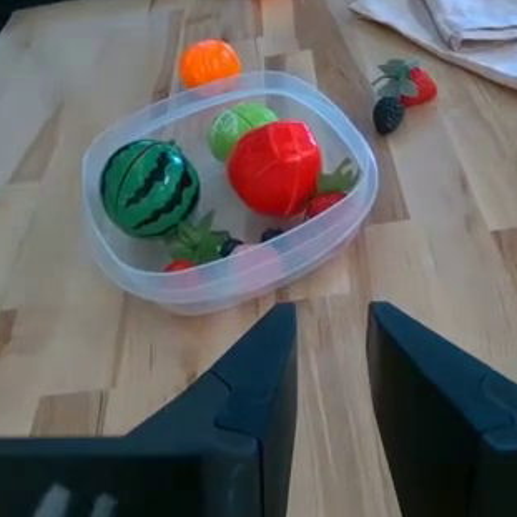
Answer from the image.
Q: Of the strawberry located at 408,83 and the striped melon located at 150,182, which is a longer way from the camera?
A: strawberry
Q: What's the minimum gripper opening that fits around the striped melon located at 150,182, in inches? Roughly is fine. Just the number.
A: 2
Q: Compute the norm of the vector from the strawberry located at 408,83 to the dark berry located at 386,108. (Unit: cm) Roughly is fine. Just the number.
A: 3
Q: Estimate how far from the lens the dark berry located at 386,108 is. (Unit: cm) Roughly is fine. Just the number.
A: 38
